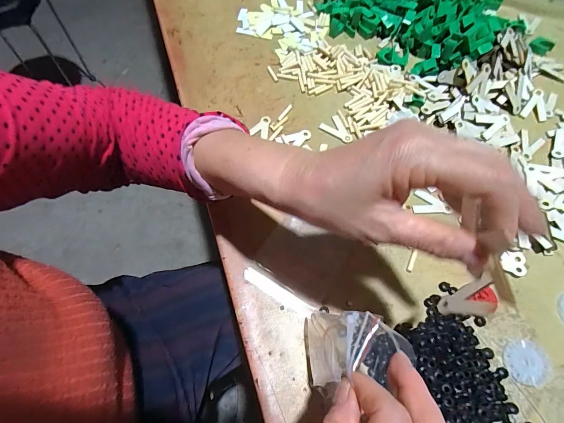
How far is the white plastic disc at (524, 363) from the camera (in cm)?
29.6
